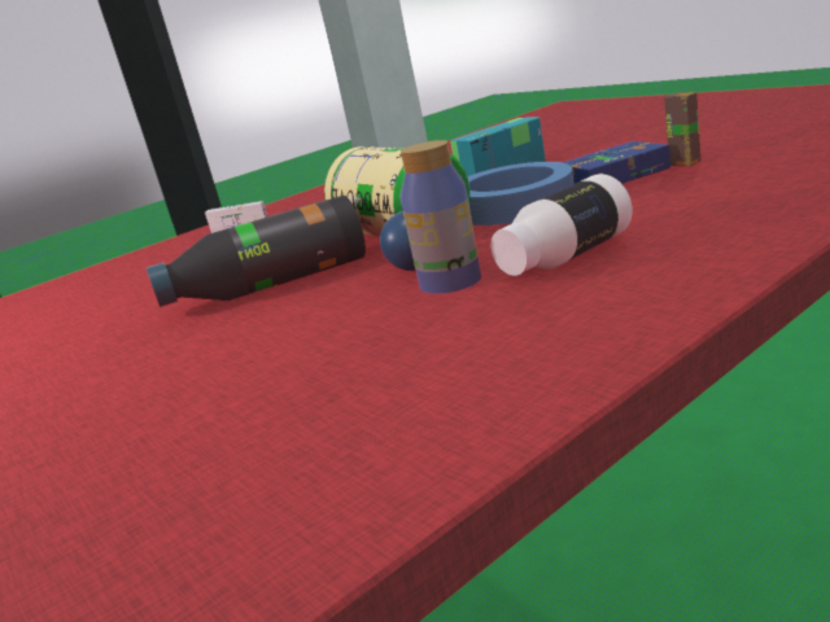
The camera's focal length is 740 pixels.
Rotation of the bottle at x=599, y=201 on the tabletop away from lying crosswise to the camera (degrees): 39
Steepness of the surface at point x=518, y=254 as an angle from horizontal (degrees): 89
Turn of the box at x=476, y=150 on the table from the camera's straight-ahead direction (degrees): 59
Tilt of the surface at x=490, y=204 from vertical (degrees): 0
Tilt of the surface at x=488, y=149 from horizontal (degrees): 90
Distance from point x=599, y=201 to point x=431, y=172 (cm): 11
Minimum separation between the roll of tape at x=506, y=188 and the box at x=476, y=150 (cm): 5
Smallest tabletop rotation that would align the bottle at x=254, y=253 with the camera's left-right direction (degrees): 23
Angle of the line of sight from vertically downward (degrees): 69
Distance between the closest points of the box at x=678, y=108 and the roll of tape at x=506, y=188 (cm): 9
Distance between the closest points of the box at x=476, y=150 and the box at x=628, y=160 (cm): 9
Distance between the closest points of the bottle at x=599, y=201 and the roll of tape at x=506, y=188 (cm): 7
